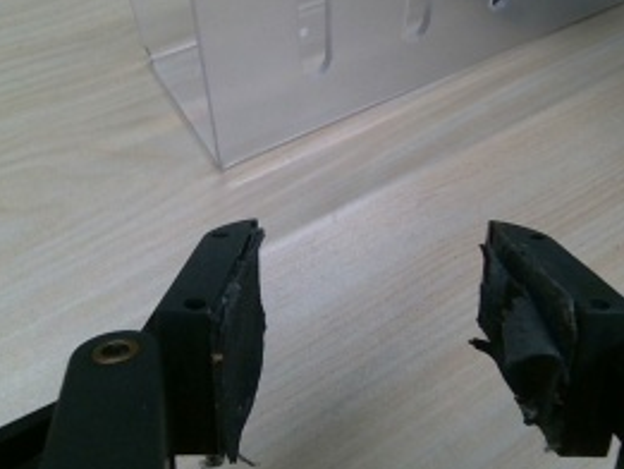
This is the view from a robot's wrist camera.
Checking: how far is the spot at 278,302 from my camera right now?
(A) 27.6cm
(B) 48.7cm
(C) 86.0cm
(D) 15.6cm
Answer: (D)
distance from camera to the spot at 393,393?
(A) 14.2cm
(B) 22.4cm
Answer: (A)
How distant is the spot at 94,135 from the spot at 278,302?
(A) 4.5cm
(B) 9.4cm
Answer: (B)
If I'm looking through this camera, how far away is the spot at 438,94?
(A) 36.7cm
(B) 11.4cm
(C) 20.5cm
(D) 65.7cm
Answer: (C)
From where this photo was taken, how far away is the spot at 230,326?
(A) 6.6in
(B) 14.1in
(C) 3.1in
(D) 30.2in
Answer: (C)
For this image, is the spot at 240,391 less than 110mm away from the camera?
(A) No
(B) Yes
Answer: (B)
